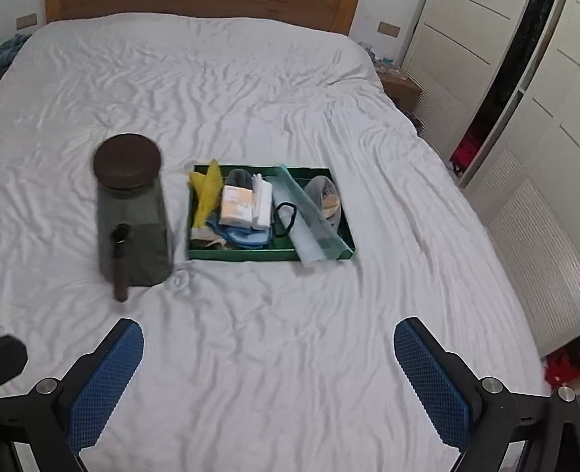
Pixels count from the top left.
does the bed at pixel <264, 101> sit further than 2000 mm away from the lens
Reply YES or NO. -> NO
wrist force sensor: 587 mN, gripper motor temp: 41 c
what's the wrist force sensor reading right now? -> the wrist force sensor reads 587 mN.
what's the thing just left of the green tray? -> a grey dispenser with a brown top
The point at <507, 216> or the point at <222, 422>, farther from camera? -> point at <507, 216>
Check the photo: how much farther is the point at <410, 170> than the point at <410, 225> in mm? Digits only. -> 152
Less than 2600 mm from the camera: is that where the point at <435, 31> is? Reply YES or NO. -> YES
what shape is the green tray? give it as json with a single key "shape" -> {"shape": "rectangle"}
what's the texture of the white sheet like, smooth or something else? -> wrinkled and creased
